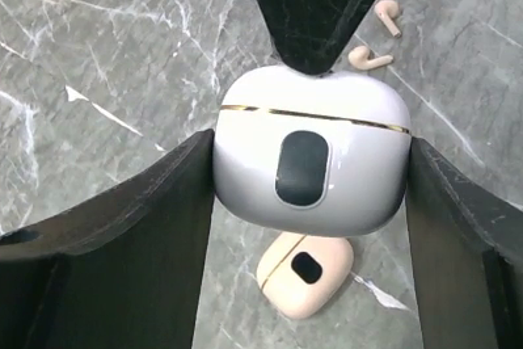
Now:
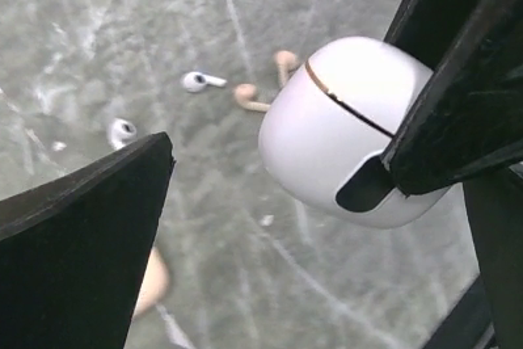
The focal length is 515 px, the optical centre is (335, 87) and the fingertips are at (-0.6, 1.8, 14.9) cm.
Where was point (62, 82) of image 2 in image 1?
[204, 120]
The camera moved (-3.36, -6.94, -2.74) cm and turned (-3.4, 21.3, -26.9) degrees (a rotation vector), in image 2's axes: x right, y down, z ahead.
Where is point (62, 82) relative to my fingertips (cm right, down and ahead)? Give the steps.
Match in image 1: (204, 120)
Lens distortion: small
With the camera's turn undone = (204, 120) rotated by (3.4, -21.3, 26.9) degrees = (-19, -32)
Parallax in y = -32 − 82 = -114 px
Pixels from centre = -32 − 87 = -119 px
Depth = (focal length × move down − pixels from centre × move ahead) / parallax = (515 × (-6.94) − (-119) × (-2.74)) / (-114) = (-3574.1 − 326.06) / (-114) = -3900.16 / (-114) = 34.2 cm
Right of the camera ≈ -18.3 cm
Down from the camera ≈ -0.4 cm
Offset = (right, down, depth) − fingertips = (-18.3, -0.4, 34.2) − (-0.6, 1.8, 14.9) = (-17.7, -2.2, 19.3) cm
Would closing now pinch that exact spot? no
